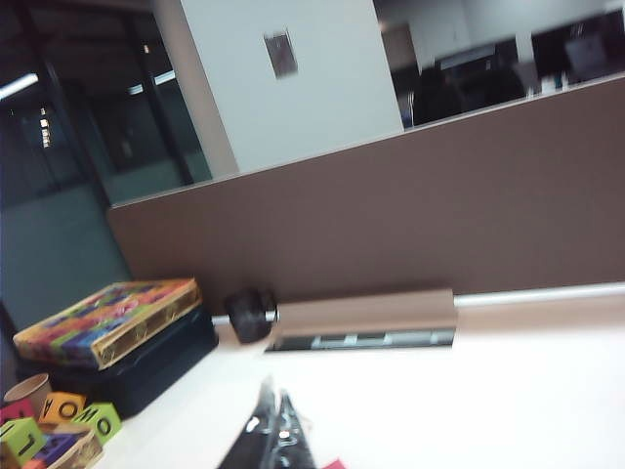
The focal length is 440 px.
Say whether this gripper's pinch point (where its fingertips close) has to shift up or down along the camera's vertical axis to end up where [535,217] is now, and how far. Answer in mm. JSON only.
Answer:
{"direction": "up", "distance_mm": 62}

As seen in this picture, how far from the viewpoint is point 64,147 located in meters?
2.606

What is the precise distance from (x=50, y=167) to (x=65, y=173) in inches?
3.44

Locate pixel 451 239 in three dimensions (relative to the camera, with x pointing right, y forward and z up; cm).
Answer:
(23.5, 78.3, -1.2)

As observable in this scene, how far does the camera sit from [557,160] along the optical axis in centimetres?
67.2

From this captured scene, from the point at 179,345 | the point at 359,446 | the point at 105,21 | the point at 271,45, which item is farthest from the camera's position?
the point at 105,21

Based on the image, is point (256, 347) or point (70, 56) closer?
point (256, 347)

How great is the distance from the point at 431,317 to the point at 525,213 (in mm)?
240

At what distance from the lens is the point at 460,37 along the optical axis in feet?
10.949

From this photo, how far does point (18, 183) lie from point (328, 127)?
1759 mm

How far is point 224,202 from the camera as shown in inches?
36.65

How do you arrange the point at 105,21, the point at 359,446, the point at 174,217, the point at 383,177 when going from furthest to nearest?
the point at 105,21 → the point at 174,217 → the point at 383,177 → the point at 359,446

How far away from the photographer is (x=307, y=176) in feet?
2.737

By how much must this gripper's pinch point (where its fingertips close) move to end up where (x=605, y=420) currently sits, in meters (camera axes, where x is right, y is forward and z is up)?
(0.326, 0.392, -0.169)

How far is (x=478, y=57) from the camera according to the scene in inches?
80.42

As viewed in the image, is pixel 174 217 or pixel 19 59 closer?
pixel 174 217

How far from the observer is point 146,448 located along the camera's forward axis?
0.681 m

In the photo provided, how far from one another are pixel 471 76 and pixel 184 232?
163.8cm

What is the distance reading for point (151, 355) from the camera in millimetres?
846

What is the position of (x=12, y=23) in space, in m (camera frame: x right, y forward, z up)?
(-1.666, 2.404, 1.139)

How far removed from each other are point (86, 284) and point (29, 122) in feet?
3.165

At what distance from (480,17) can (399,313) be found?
3.133m

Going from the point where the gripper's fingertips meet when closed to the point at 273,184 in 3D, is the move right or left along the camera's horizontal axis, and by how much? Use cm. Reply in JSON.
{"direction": "left", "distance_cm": 7.8}

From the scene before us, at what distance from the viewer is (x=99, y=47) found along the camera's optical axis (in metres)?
2.694

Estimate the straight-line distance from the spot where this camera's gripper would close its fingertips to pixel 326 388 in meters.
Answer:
0.629

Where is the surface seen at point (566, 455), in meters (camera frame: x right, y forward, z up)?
(0.259, 0.462, -0.232)
